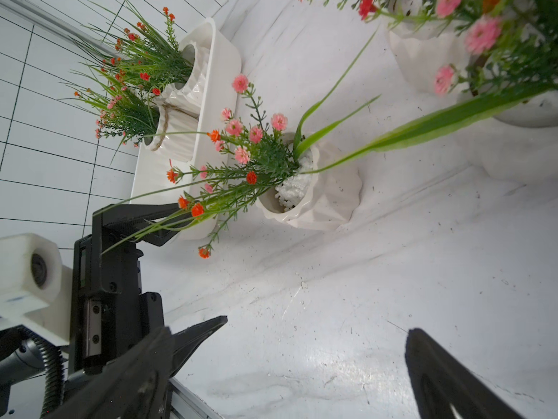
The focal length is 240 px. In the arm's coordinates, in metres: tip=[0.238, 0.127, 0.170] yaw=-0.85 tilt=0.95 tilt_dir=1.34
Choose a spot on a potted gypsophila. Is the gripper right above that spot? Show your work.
Potted gypsophila: pixel (556, 42)
Going straight down, the gripper lands at: (400, 305)
Gap right in the picture ≈ 0.098 m
Gap up in the picture ≈ 0.106 m
Picture right, in the arm's axes = (cos(yaw), sin(yaw)) = (cos(-0.85), sin(-0.85)) = (0.660, -0.751)
Picture up, in the arm's axes = (-sin(yaw), cos(yaw)) = (0.751, 0.660)
Move = gap right × picture right + gap up × picture up = 0.098 × (0.660, -0.751) + 0.106 × (0.751, 0.660) = (0.144, -0.004) m
New position = tip + move = (0.238, 0.127) + (0.144, -0.004) = (0.382, 0.123) m
Length of the move = √(0.144² + (-0.004)²) = 0.144 m
Lined up (within 0.02 m)? 0.144 ≥ 0.02, so no
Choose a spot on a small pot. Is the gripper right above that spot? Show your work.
Small pot: pixel (322, 210)
Going straight down, the gripper lands at: (400, 305)
Gap right in the picture ≈ -0.045 m
Gap up in the picture ≈ 0.076 m
Picture right, in the arm's axes = (cos(yaw), sin(yaw)) = (cos(-0.85), sin(-0.85)) = (0.660, -0.751)
Picture up, in the arm's axes = (-sin(yaw), cos(yaw)) = (0.751, 0.660)
Move = gap right × picture right + gap up × picture up = -0.045 × (0.660, -0.751) + 0.076 × (0.751, 0.660) = (0.027, 0.084) m
New position = tip + move = (0.238, 0.127) + (0.027, 0.084) = (0.265, 0.211) m
Length of the move = √(0.027² + 0.084²) = 0.088 m
Lined up (within 0.02 m)? 0.088 ≥ 0.02, so no
